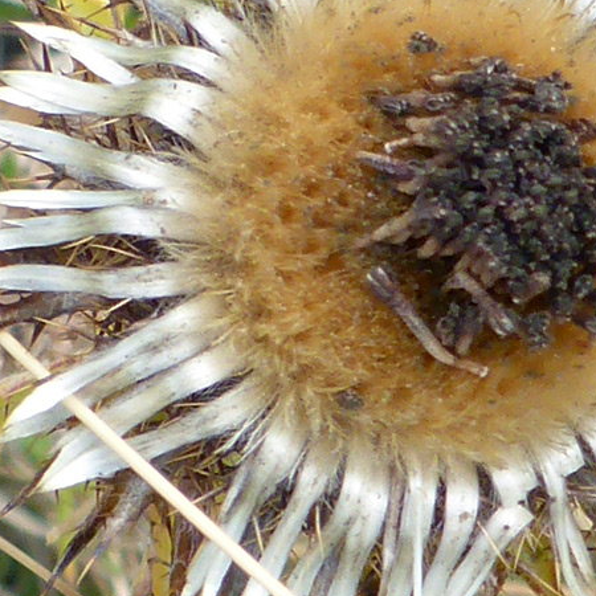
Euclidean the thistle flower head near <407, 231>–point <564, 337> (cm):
0.9
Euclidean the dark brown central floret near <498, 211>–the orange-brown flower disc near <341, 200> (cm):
0.7
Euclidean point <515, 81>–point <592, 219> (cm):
0.7
